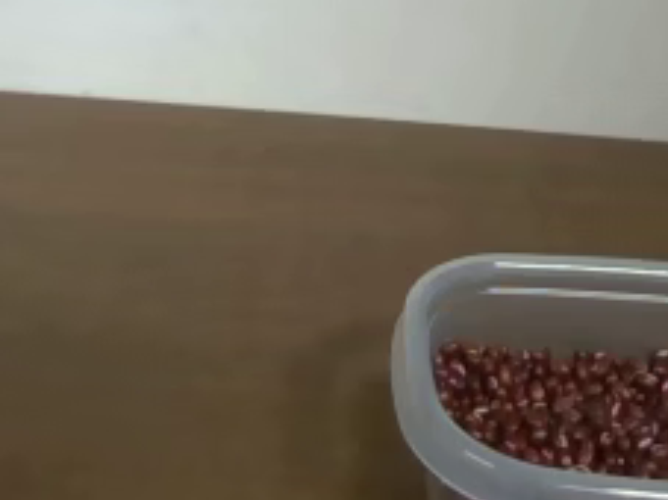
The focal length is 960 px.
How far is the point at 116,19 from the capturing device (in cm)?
59.9

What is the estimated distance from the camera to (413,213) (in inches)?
20.58

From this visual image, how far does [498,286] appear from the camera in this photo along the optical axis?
0.335 meters

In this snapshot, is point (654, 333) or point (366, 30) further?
point (366, 30)

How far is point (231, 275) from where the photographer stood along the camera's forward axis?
457 mm

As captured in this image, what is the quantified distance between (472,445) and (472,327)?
0.083m

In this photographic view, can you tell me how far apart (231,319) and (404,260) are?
10.0 centimetres

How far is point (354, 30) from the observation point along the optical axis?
60.0cm

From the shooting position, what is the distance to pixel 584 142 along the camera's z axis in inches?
24.37

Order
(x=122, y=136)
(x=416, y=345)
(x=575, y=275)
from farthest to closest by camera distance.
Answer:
1. (x=122, y=136)
2. (x=575, y=275)
3. (x=416, y=345)

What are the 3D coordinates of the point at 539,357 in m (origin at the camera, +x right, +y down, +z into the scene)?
(0.074, 0.038, 0.342)

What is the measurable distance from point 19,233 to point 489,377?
26.1 centimetres

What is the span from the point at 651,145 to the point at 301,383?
1.143 ft

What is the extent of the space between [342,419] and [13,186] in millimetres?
248

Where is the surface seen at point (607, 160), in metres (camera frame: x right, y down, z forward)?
(0.173, -0.057, 0.599)

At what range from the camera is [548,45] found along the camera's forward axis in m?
0.602

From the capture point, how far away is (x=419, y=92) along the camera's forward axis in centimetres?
62.0

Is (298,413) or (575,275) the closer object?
(575,275)

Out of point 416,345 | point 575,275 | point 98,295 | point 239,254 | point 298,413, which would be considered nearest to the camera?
point 416,345

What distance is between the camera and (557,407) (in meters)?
0.321

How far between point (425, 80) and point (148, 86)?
18.0cm

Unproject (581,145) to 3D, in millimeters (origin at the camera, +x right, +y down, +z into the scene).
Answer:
(161, -68, 619)
